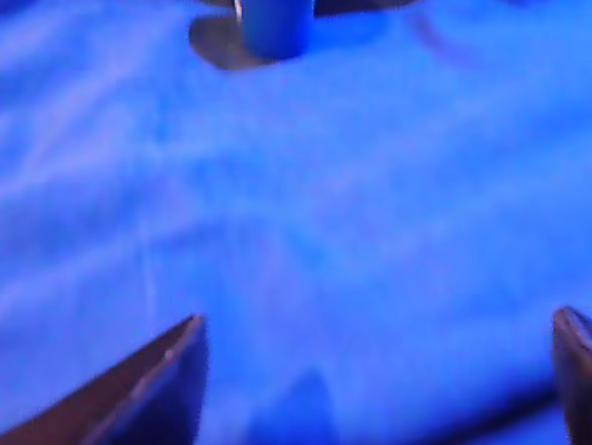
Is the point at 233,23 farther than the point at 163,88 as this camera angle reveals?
Yes

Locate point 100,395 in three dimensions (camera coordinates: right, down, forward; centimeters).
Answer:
(-2.4, 2.1, 10.2)

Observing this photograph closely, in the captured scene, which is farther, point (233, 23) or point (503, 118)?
point (233, 23)

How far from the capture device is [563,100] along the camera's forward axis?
0.254 m

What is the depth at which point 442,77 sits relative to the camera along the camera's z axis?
266 mm

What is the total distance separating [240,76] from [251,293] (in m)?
0.100

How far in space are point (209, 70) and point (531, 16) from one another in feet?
0.415

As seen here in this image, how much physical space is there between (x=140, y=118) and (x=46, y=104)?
2.9 centimetres

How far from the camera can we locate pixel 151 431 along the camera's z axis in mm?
106

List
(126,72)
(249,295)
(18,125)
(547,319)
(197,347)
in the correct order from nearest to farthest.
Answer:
1. (197,347)
2. (547,319)
3. (249,295)
4. (18,125)
5. (126,72)

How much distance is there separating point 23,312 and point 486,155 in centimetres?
13.4

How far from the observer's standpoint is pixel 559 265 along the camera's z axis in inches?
7.80

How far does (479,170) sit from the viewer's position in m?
0.228

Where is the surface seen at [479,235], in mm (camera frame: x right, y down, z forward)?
(48, 4, 207)

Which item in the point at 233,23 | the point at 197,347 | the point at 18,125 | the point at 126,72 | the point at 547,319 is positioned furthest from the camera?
the point at 233,23

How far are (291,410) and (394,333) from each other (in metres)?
0.033

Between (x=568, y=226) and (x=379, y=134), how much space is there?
0.212 ft

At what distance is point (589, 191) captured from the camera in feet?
0.722

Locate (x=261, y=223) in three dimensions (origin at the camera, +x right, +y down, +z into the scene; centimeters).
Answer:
(-0.9, 0.0, 21.0)

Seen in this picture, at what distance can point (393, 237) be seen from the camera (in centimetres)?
20.8

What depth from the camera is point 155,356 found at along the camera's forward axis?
0.114 meters

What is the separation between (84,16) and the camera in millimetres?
277

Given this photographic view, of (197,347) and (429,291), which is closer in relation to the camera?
(197,347)
